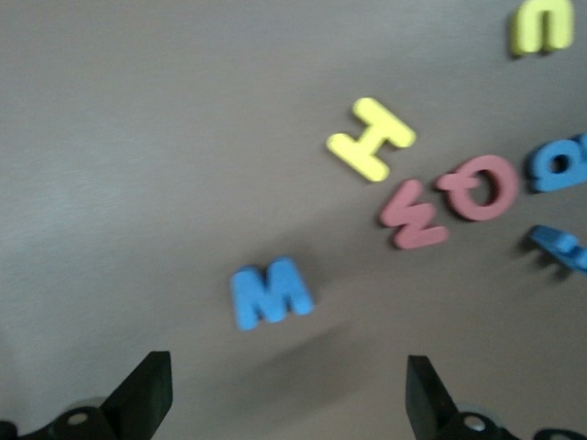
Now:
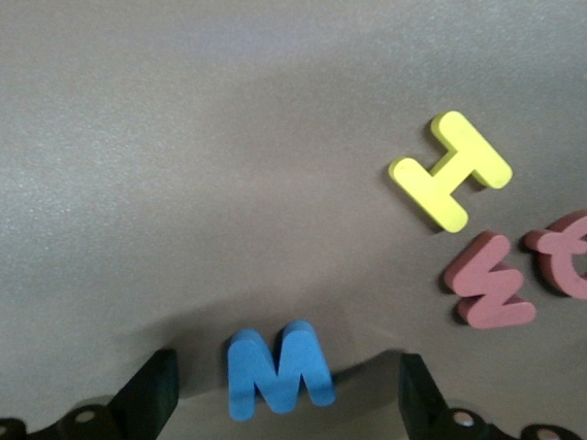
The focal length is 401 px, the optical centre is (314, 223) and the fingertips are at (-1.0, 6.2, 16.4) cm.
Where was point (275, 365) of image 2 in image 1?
[266, 288]
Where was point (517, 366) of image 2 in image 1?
[443, 275]
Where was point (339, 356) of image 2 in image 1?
[312, 277]
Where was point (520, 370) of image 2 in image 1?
[446, 278]
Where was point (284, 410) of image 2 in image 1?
[277, 319]
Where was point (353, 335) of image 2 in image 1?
[320, 262]
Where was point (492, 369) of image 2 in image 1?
[424, 279]
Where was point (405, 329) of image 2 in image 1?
[356, 255]
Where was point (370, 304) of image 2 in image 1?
[329, 239]
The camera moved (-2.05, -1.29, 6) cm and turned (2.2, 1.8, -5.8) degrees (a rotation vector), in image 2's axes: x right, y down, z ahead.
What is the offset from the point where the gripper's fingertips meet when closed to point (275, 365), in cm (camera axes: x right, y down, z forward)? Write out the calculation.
In image 1: (266, 288)
Lens distortion: small
Corrected for the turn = (266, 288) rotated by (-2.2, -1.8, 5.8) degrees = (246, 298)
Shift in y = 298 - 365 = -67 px
Pixels from centre = 298 - 223 = 75 px
Depth = (focal length * move down - pixels from centre * move ahead) / shift = (401 * (-1.29) - 75 * 6) / (-67) = (-517.29 - 450) / (-67) = -967.29 / (-67) = 14.4 cm
Right of the camera = (x - centre x) * depth / focal length = (275 - 314) * 14.4 / 401 = -1.4 cm
Down from the camera = (y - centre y) * depth / focal length = (365 - 223) * 14.4 / 401 = 5.1 cm
From the fingertips = (right, down, depth) - fingertips = (-1.4, 5.1, 14.4) - (-1.0, 6.2, 16.4) = (-0.4, -1.1, -2.0) cm
Between the fingers? maybe
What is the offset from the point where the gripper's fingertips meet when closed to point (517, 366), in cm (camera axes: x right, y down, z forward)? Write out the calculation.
In image 1: (443, 275)
Lens distortion: small
Corrected for the turn = (443, 275) rotated by (-2.2, -1.8, 5.8) degrees = (423, 302)
Shift in x = 423 - 517 = -94 px
Pixels from centre = 423 - 314 = 109 px
Depth = (focal length * move right - pixels from centre * move ahead) / shift = (401 * (-2.05) - 109 * 6) / (-94) = (-822.05 - 654) / (-94) = -1476.05 / (-94) = 15.7 cm
Right of the camera = (x - centre x) * depth / focal length = (517 - 314) * 15.7 / 401 = 7.9 cm
Down from the camera = (y - centre y) * depth / focal length = (366 - 223) * 15.7 / 401 = 5.6 cm
From the fingertips = (right, down, depth) - fingertips = (7.9, 5.6, 15.7) - (-1.0, 6.2, 16.4) = (8.9, -0.6, -0.7) cm
Between the fingers? no
